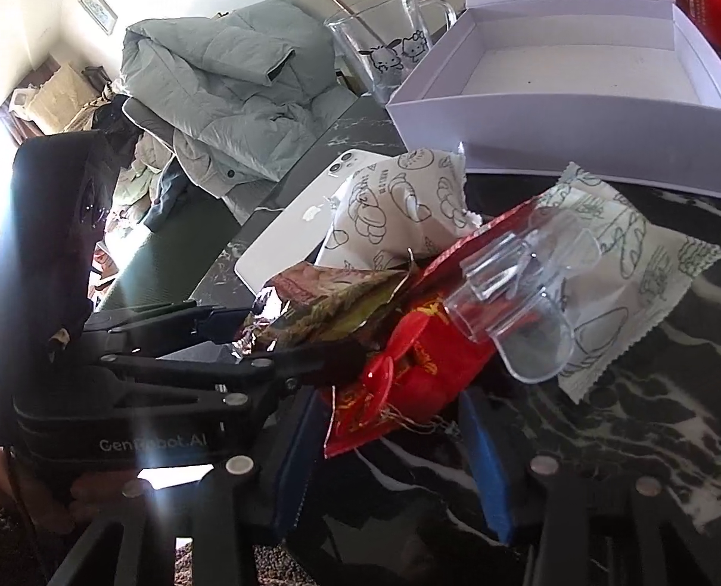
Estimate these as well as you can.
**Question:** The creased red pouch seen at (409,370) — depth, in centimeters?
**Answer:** Depth: 13.6 cm.

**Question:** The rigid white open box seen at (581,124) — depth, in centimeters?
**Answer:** Depth: 15.5 cm.

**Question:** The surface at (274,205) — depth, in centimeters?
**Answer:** Depth: 33.4 cm.

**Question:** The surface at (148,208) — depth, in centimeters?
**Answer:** Depth: 181.6 cm.

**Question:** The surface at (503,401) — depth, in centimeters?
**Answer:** Depth: 14.5 cm.

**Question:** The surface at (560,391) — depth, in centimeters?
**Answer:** Depth: 13.5 cm.

